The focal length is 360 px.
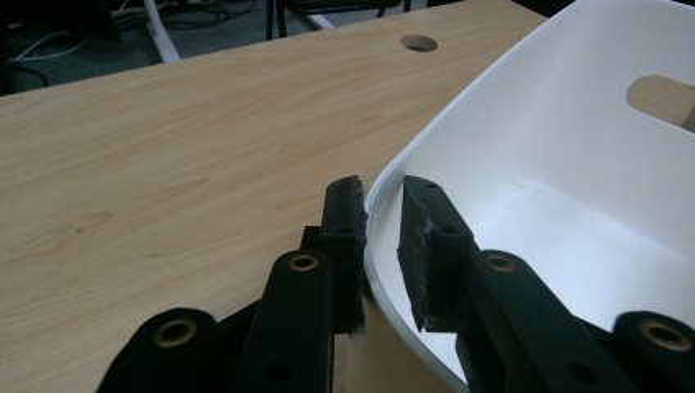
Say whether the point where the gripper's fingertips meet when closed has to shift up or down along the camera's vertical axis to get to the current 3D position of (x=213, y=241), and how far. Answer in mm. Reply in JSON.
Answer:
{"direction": "down", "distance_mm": 23}

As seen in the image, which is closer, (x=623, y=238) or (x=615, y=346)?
(x=615, y=346)

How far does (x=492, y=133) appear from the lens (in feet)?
0.67

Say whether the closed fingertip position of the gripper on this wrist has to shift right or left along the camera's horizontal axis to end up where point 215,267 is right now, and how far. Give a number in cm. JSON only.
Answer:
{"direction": "left", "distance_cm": 9.7}

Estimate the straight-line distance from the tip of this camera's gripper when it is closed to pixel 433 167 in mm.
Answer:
61

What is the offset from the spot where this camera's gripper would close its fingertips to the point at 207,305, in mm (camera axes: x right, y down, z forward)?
(-96, 59, 104)

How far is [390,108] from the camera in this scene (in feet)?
1.20

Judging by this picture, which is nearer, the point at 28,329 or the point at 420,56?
the point at 28,329

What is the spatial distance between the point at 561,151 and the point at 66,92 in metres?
0.45

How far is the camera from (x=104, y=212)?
0.26m

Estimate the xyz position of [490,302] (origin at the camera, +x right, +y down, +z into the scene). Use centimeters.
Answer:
(2.5, 1.8, 6.1)

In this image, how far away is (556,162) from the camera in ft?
0.85

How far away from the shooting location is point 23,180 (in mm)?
273

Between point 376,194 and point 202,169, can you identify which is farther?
point 202,169

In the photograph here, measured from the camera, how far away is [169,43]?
61.37 inches

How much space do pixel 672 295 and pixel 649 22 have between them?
169 millimetres

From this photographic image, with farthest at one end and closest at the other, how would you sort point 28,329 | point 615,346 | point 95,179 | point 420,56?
1. point 420,56
2. point 95,179
3. point 28,329
4. point 615,346

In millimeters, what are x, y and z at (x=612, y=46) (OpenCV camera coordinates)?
(157, -90, 210)

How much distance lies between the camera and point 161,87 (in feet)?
1.20

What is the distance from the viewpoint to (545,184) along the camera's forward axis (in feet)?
0.88

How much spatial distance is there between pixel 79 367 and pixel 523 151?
30.6cm

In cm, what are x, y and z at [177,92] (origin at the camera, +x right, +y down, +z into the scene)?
(-17.3, -10.7, 36.1)

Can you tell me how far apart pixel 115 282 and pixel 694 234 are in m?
0.38

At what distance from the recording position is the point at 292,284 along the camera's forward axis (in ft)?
0.21

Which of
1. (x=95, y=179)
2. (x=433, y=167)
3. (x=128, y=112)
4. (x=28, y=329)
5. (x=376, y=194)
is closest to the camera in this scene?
(x=376, y=194)

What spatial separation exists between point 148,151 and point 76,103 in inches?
4.34

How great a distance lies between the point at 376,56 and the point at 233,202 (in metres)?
0.27
